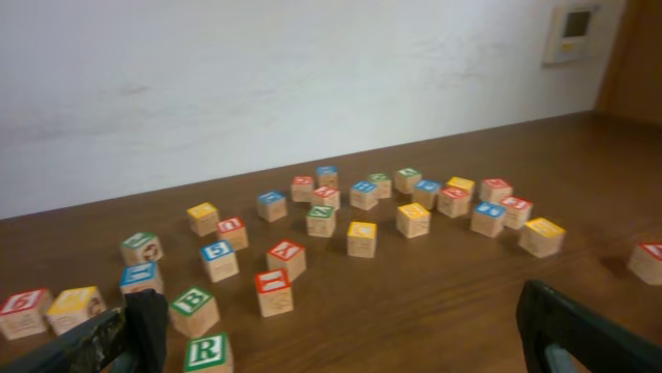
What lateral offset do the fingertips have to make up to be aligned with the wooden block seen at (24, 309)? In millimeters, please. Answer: Just about 282 mm to the left.
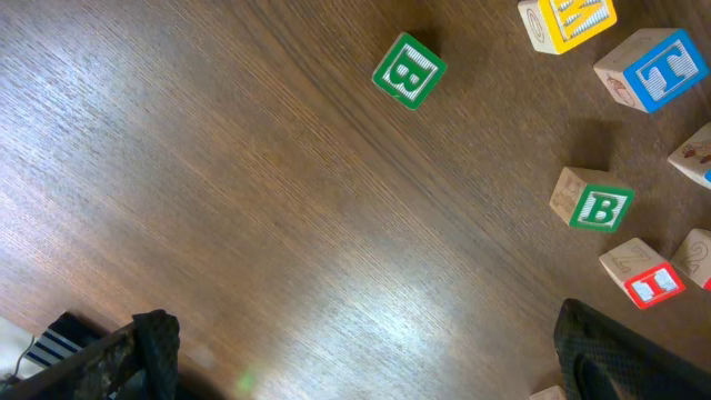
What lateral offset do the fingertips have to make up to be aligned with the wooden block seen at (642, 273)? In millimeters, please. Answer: Just about 190 mm to the right.
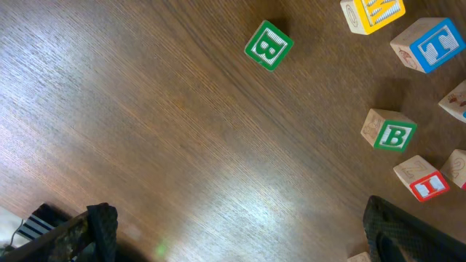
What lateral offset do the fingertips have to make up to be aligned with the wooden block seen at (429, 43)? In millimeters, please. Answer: Just about 152 mm to the right.
